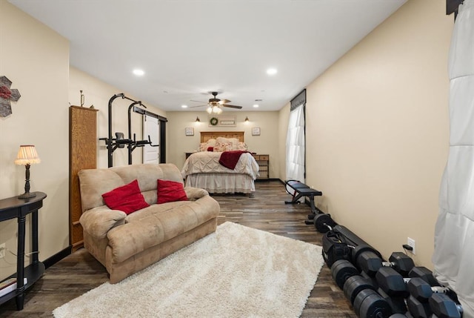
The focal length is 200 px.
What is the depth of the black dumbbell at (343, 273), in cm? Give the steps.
Opposite edges: (335, 283), (355, 266)
Real span ≈ 22.2 cm
Apparent span = √((355 − 335)² + (283 − 266)²) = 26 px
Depth = focal length × real span / apparent span = 200 × 22.2 / 26 = 170.8 cm
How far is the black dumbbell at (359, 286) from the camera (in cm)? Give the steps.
Opposite edges: (345, 296), (371, 279)
Real span ≈ 23.0 cm
Apparent span = √((371 − 345)² + (296 − 279)²) = 31 px
Depth = focal length × real span / apparent span = 200 × 23.0 / 31 = 148.4 cm
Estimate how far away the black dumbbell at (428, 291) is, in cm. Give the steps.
Opposite edges: (405, 282), (457, 302)
Real span ≈ 36.7 cm
Apparent span = √((457 − 405)² + (302 − 282)²) = 56 px
Depth = focal length × real span / apparent span = 200 × 36.7 / 56 = 131.1 cm
